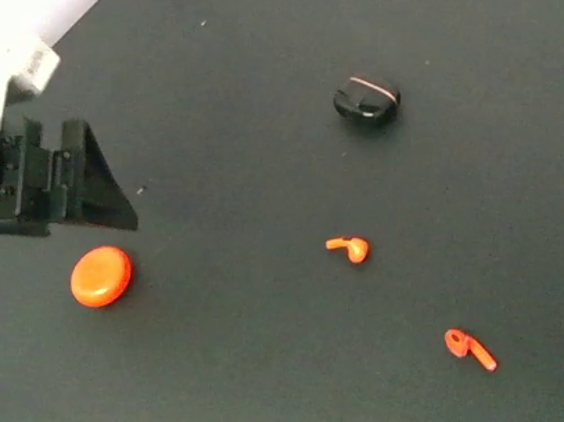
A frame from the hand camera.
Q1. how wide the small round orange-red disc at 103,273 is in inches? Just the number.
A1. 1.9

